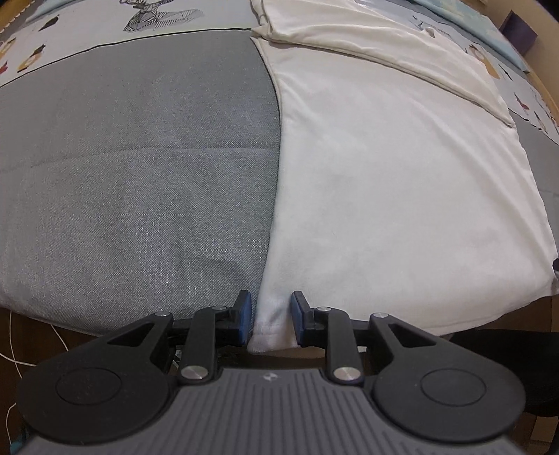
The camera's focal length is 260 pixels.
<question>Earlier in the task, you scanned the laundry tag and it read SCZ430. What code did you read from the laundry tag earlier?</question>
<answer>The laundry tag read SCZ430.</answer>
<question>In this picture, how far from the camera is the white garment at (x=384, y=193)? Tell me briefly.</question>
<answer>0.194 m or so.</answer>
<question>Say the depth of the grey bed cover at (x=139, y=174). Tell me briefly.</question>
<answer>0.180 m from the camera.</answer>
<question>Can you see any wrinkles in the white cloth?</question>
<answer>Yes, the white cloth has visible wrinkles.</answer>
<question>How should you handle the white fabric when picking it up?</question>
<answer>Pinch an edge and lift gently.</answer>
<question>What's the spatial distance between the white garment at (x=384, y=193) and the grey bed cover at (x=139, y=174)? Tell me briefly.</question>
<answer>0.194 m</answer>
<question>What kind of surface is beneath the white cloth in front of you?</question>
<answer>It is a surface covered with grey fabric that has a pattern in places.</answer>
